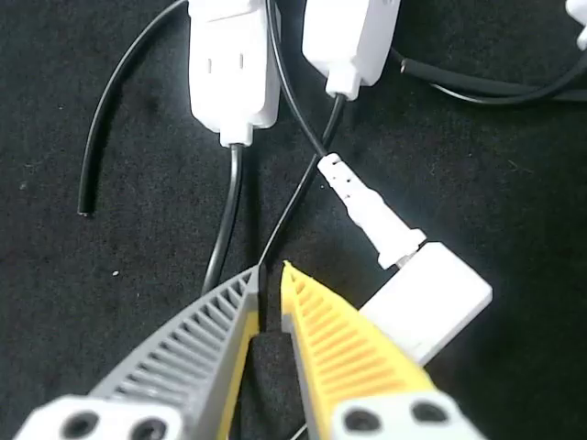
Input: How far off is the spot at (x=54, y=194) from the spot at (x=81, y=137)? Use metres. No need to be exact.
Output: Approx. 0.03 meters
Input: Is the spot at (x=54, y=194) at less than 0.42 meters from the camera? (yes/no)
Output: Yes
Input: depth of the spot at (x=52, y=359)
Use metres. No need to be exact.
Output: Approx. 0.17 meters
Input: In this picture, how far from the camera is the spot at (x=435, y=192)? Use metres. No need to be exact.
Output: Approx. 0.14 meters
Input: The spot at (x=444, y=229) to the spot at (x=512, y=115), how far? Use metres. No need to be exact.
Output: Approx. 0.04 meters
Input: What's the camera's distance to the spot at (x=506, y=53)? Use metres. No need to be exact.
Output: Approx. 0.14 meters
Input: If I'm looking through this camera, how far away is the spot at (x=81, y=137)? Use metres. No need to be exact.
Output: Approx. 0.18 meters
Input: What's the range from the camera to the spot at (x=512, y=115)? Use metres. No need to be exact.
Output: Approx. 0.14 meters
